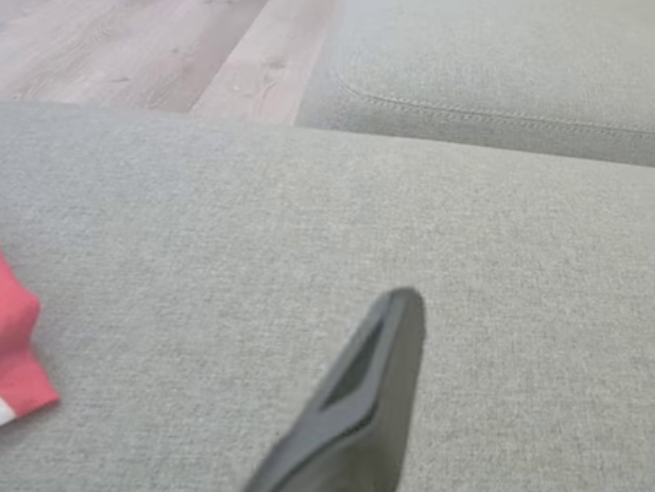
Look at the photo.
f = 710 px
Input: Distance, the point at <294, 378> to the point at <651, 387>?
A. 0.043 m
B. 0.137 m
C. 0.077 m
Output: B
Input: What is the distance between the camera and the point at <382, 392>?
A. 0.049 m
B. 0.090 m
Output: B
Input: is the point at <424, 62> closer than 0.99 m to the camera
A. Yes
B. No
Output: A
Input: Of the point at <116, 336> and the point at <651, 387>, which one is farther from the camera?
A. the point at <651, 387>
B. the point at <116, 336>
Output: B
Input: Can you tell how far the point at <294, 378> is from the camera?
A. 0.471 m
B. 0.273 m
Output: B
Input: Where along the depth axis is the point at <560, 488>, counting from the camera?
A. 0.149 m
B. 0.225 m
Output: B
